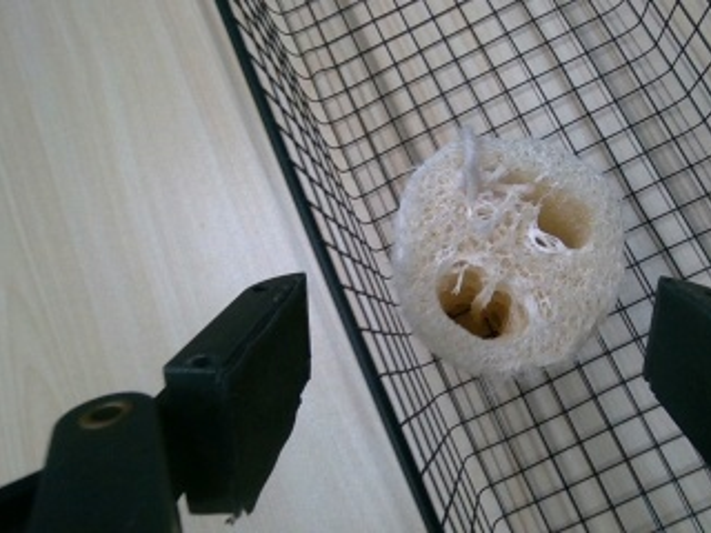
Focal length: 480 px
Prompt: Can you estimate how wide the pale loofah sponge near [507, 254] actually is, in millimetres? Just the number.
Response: 57

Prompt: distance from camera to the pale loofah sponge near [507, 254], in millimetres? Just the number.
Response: 122

